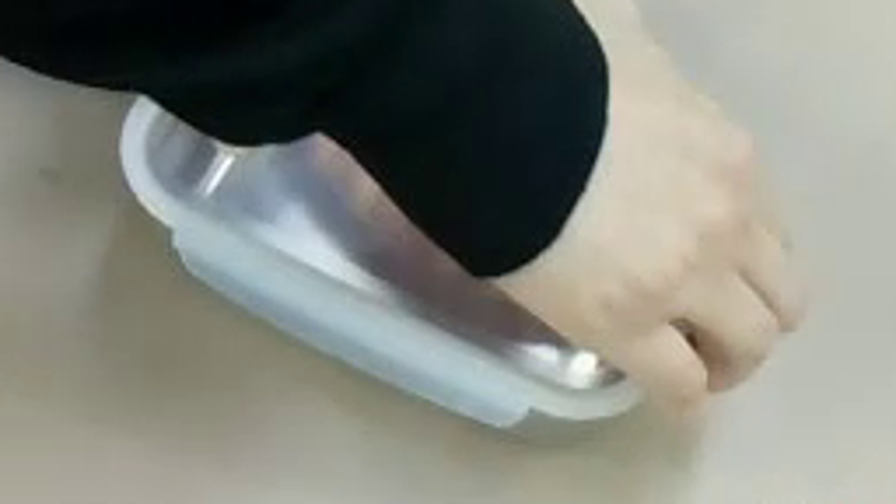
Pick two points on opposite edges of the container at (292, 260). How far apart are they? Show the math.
Real size ≈ 18.5 cm
Opposite edges: (126, 124), (590, 419)
Apparent size = √((590 - 126)² + (419 - 124)²) = 550 px
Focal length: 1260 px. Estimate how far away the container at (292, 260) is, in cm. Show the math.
Depth = focal length · real size / apparent size = 1260 · 18.5 / 550 = 42.4 cm
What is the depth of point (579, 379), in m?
0.425
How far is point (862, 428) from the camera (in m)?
0.457
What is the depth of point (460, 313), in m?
0.450
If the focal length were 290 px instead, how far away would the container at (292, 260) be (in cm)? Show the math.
Depth = focal length · real size / apparent size = 290 · 18.5 / 550 = 9.8 cm
